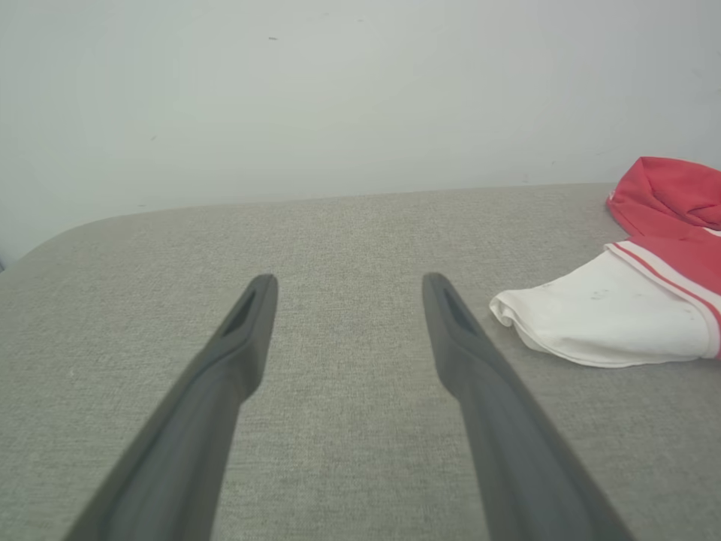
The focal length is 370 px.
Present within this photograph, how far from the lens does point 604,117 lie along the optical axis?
52.9 cm

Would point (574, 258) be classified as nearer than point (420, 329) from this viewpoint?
No

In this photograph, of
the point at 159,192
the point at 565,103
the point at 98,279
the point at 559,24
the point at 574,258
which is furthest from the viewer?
the point at 159,192

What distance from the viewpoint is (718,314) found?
0.183 metres

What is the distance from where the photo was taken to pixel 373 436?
0.184 m

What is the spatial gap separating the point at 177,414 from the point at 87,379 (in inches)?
8.50

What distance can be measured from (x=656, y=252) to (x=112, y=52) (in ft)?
2.140

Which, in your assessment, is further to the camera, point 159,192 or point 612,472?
point 159,192

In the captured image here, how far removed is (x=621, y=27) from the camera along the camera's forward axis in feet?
1.514

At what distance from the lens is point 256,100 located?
51.7 cm

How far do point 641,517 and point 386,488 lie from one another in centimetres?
10.7

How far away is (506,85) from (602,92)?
14.2 centimetres

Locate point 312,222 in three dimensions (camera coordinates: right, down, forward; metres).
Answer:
(-0.049, -0.048, 0.370)

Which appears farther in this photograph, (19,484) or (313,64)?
(313,64)

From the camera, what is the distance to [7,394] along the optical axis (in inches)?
8.78

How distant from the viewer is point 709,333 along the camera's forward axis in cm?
18.3

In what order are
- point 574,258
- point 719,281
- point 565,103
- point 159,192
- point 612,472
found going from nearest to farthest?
point 612,472 < point 719,281 < point 574,258 < point 565,103 < point 159,192

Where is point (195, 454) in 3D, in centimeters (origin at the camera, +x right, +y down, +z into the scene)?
(-2.7, 3.1, 6.2)

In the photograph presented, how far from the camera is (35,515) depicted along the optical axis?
16.6 centimetres

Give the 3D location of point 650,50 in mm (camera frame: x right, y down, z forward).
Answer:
(397, -301, 477)

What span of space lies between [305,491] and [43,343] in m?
0.224

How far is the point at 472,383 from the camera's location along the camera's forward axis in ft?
0.240

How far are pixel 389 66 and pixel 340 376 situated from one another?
44.2 centimetres
